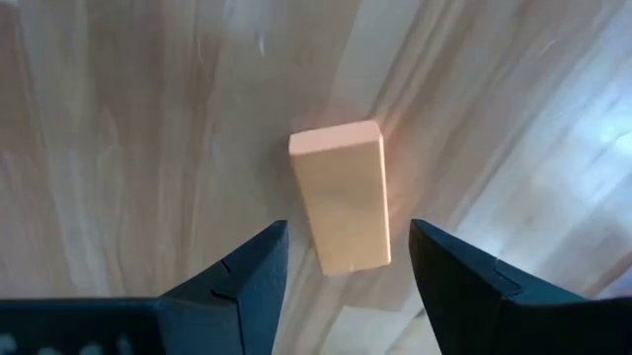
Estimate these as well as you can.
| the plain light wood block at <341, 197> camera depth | 11.4 centimetres. |
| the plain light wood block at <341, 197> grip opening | 3.0 centimetres. |
